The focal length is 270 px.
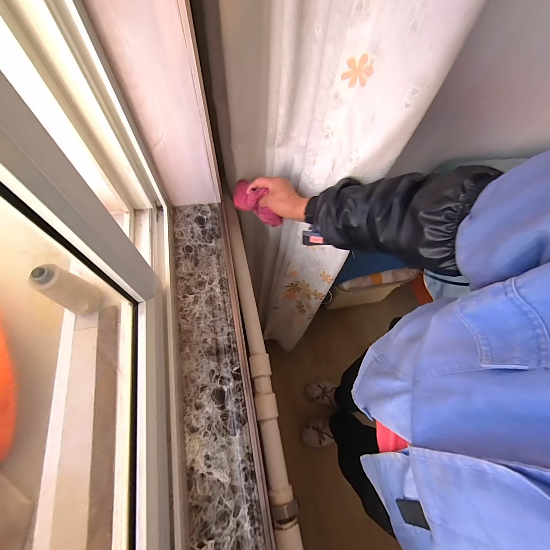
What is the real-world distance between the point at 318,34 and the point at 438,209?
33.8 cm

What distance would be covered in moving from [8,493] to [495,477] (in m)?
0.62

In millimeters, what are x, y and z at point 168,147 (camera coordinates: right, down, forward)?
(-174, -209, 441)

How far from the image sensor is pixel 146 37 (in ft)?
1.04

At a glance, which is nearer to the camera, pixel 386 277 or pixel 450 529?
pixel 450 529

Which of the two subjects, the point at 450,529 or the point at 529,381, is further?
the point at 450,529

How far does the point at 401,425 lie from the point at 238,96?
600 millimetres

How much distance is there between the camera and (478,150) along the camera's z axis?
3.397 feet

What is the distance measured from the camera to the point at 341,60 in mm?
384

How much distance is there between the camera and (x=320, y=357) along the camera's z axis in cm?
125.7

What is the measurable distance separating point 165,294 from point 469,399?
0.43m

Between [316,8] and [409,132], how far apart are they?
225mm

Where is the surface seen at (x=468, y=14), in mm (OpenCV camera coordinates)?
(193, -260, 268)

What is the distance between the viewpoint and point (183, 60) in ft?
1.13

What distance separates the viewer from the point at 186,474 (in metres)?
0.36

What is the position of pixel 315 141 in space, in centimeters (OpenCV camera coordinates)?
(7.5, -24.9, 50.0)

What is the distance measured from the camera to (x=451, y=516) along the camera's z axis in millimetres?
202

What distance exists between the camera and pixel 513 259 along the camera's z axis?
0.675 ft

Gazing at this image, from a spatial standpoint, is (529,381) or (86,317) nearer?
(529,381)

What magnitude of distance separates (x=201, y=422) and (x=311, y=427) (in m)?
0.86

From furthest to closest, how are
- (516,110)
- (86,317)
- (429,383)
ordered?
(516,110) → (86,317) → (429,383)

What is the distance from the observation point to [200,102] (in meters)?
0.39

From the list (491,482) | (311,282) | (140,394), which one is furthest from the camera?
(311,282)
